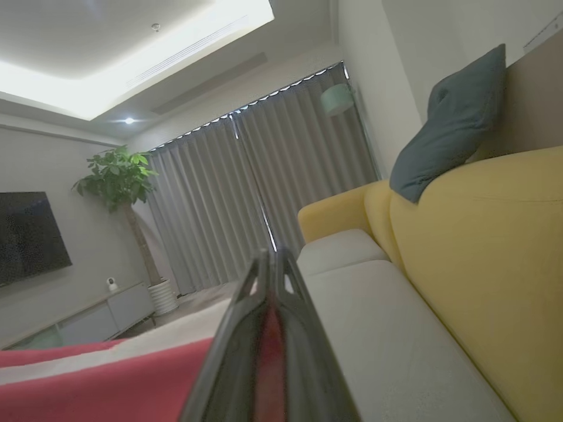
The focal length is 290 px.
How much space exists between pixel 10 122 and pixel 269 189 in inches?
104.11

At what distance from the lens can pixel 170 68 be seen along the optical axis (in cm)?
298.7

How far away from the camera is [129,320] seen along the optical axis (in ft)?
8.539

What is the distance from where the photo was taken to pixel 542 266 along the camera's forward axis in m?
0.318

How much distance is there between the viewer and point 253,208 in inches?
148.24

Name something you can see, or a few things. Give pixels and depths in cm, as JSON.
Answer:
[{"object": "white ribbed pot", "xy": [163, 298], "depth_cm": 322.2}, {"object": "low white cabinet", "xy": [122, 310], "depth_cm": 255.8}, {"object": "glowing recessed strip", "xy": [70, 88], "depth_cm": 297.7}]

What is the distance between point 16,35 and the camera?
2.103 meters

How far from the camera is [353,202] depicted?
257.3 cm

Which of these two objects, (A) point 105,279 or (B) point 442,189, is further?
(A) point 105,279

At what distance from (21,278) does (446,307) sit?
2.784 metres

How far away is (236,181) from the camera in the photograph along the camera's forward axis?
378.6 cm

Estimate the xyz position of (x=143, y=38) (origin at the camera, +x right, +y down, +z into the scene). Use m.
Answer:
(-1.262, -1.572, 2.670)

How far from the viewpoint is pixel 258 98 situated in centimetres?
366.3

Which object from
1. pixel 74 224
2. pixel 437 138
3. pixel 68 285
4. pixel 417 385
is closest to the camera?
pixel 417 385

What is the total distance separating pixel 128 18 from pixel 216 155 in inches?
67.60

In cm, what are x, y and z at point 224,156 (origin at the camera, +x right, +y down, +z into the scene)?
(-74.0, -70.8, 379.4)

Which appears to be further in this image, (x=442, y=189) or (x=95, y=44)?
(x=95, y=44)

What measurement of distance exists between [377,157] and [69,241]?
126.93 inches
